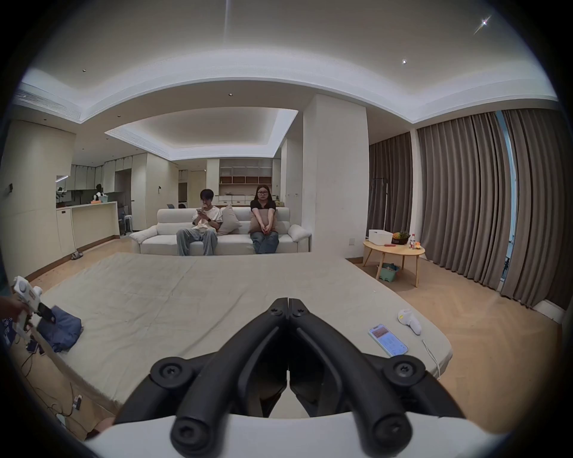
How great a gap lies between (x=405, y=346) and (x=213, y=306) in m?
0.71

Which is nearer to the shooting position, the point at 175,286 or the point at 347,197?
the point at 175,286

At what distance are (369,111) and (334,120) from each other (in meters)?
0.81

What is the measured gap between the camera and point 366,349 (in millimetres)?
394

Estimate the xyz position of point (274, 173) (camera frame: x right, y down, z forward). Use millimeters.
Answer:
(-404, -1944, 5719)

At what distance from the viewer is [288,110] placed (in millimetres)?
2604

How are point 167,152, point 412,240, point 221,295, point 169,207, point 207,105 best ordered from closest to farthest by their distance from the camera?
point 221,295 < point 412,240 < point 207,105 < point 169,207 < point 167,152

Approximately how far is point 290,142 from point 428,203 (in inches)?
128.35

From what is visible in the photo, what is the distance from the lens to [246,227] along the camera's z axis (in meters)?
2.54

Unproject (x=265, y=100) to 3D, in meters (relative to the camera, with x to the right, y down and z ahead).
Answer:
(-0.297, -1.869, 1.983)

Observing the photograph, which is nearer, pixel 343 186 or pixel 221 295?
pixel 221 295

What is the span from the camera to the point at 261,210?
2.40 metres

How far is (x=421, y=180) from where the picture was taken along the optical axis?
2379 mm

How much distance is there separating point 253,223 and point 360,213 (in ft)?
4.83

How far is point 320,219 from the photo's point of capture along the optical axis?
210.5 cm

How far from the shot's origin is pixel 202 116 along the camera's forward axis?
108.04 inches

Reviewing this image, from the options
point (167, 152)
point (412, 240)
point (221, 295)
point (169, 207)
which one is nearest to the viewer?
point (221, 295)

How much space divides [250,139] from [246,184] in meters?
1.63

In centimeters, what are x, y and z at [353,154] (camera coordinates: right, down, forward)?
(90.0, -100.1, 202.3)

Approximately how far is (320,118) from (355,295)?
208.3cm

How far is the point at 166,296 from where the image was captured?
609 millimetres

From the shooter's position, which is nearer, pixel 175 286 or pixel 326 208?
pixel 175 286

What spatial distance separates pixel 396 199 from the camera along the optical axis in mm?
3042
